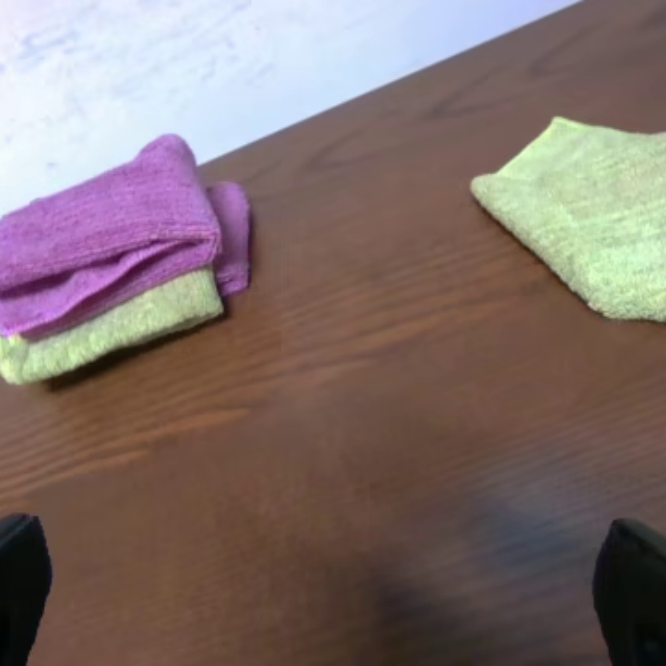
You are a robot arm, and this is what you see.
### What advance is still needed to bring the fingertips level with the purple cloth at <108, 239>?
Roughly 0.272m ahead of the tips.

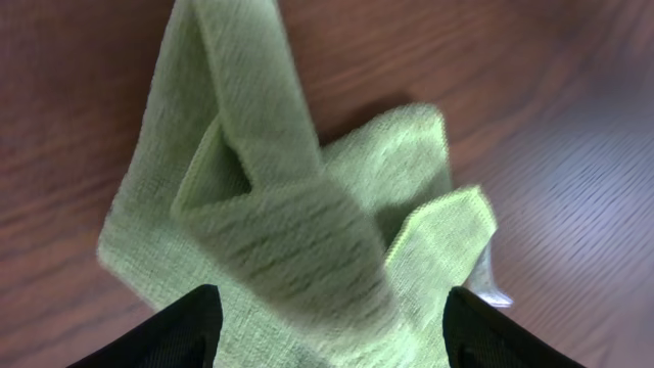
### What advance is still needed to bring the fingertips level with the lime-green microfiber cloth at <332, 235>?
Roughly 0.023m ahead of the tips.

